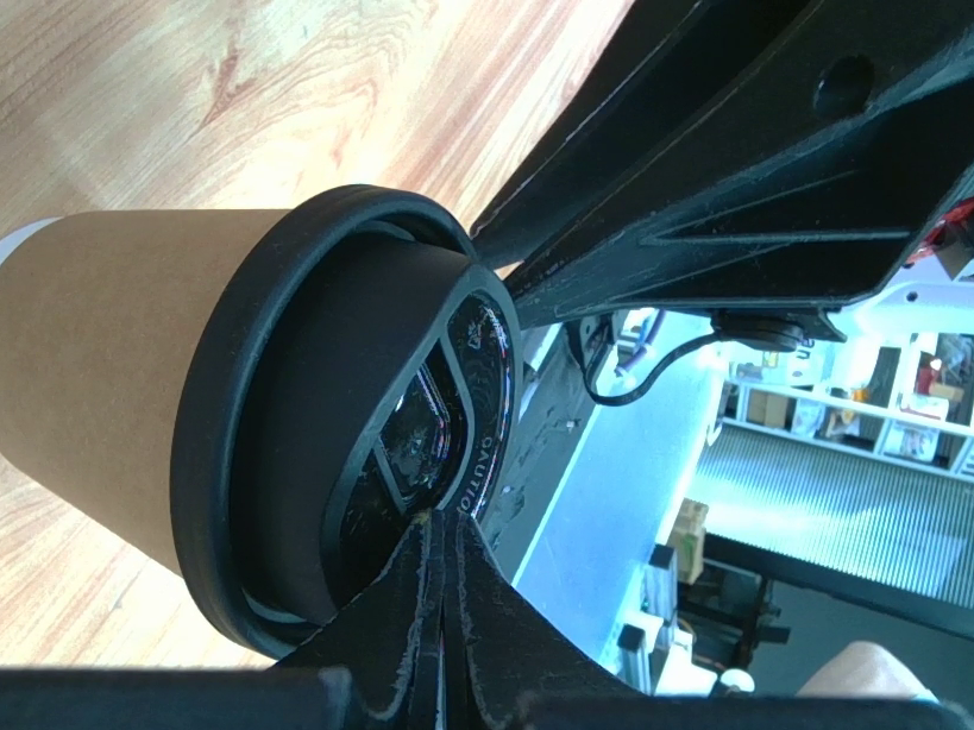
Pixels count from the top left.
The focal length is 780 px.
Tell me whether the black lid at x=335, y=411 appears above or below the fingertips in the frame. In the frame, the black lid at x=335, y=411 is above the fingertips.
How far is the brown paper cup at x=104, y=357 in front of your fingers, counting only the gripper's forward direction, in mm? About 9 millimetres, forward only.
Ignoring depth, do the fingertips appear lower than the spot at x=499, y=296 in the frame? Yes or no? Yes.
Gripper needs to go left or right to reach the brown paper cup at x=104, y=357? I'm going with left.
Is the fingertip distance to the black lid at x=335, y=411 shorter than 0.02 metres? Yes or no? No
